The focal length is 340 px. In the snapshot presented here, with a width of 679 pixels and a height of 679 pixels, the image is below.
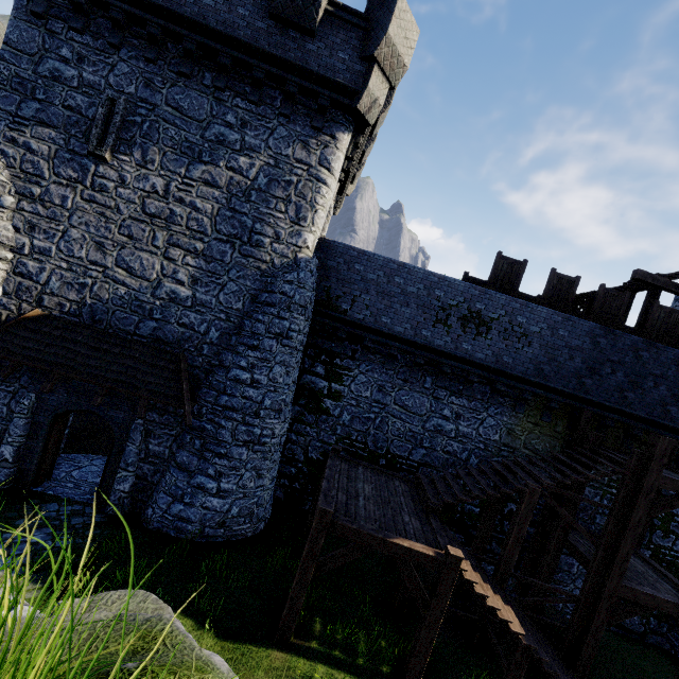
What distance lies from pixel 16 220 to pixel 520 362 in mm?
16319

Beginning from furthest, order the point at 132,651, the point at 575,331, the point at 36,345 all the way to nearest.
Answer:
the point at 575,331 → the point at 36,345 → the point at 132,651

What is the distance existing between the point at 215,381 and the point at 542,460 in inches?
413

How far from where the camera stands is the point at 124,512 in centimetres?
1046

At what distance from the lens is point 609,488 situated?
1240cm

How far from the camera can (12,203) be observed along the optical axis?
9.61 m

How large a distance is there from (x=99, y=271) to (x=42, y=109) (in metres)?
4.64

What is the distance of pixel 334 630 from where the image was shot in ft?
27.0

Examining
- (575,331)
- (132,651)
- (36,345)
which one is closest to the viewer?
(132,651)

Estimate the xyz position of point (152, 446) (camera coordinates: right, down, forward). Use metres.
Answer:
(-5.84, 3.32, 10.59)

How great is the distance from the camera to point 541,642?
8.62 metres

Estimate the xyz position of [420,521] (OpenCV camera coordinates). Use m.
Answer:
(2.09, 4.69, 8.75)

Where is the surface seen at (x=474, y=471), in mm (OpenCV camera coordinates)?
(4249, 4149, 10664)

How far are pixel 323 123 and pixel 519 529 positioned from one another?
1298cm

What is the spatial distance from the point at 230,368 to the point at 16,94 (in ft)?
31.6

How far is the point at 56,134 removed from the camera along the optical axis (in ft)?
31.7

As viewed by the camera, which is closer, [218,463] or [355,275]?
[218,463]

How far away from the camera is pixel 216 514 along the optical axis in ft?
32.3

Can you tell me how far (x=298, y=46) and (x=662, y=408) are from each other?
16577mm

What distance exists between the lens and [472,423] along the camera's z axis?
41.3ft

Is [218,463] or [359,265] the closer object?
[218,463]

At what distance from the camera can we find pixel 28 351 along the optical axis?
9.27 meters

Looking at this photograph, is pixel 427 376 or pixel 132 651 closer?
pixel 132 651
